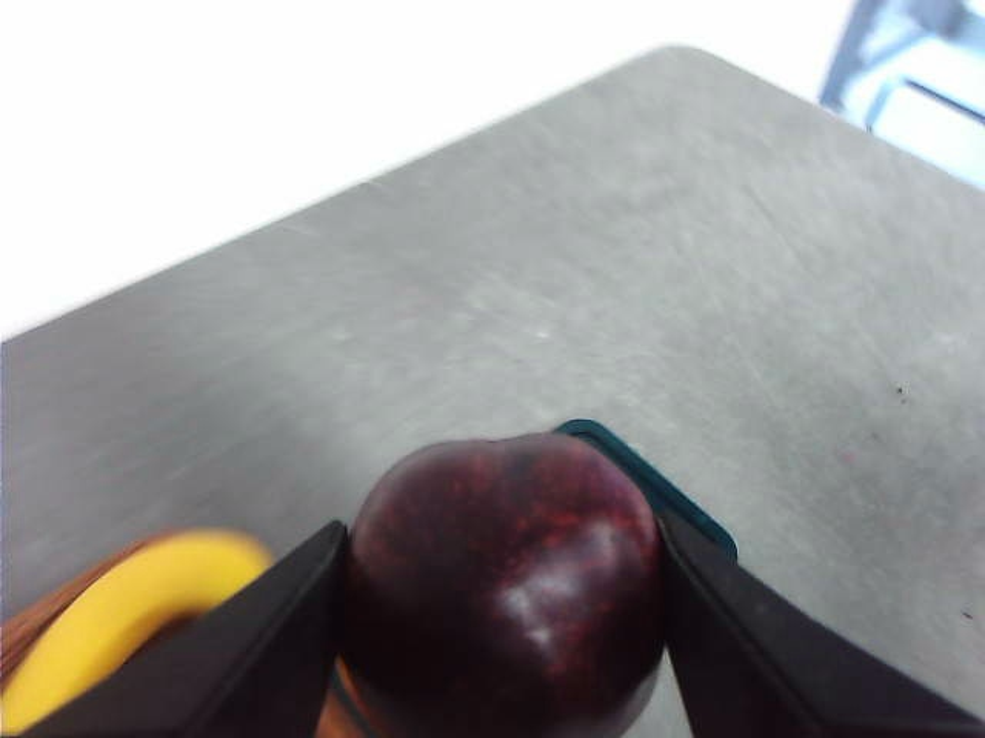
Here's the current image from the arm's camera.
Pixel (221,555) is 105 mm above the table.
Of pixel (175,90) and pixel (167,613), pixel (167,613) is lower.
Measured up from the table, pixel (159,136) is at 117 mm.
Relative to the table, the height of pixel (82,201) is 89 mm.
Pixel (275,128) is 88 mm above the table.
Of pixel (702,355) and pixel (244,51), pixel (244,51) is higher.
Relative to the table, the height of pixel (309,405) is 0 mm.
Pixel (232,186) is 50 mm above the table.
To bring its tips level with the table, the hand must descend 338 mm.
